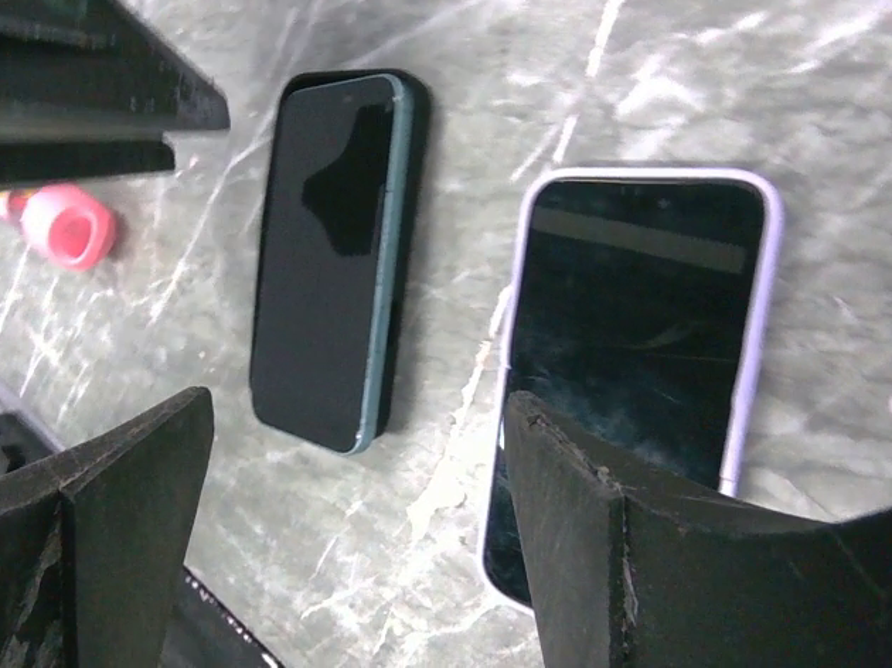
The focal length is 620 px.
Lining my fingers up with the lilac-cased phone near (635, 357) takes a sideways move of 8 centimetres to the right.
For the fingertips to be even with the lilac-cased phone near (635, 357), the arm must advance 3 centimetres.
